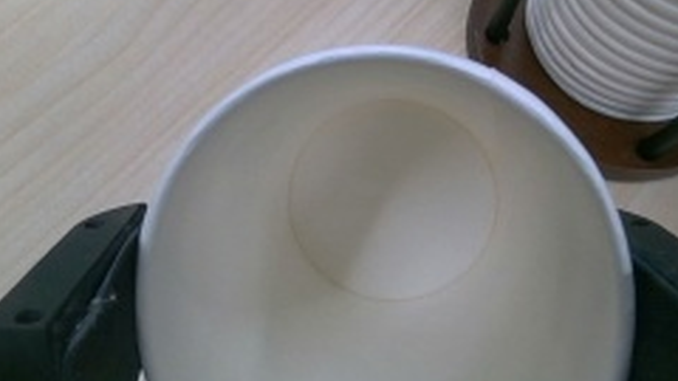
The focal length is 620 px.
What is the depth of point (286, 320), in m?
0.11
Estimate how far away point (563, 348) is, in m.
0.09
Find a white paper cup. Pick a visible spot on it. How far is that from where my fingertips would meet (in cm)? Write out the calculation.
Where the fingertips would meet: pixel (352, 244), depth ≈ 11.4 cm
White paper cup: pixel (385, 275), depth ≈ 12.5 cm
Ahead = object depth − fingertip depth = 12.5 − 11.4 = 1.1 cm
Right of the fingertips ≈ 0.8 cm
Down from the fingertips ≈ 0.7 cm
Total distance = √(ahead² + right² + down²) = √(1.1² + 0.8² + 0.7²) = 1.5 cm
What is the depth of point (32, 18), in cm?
22.8
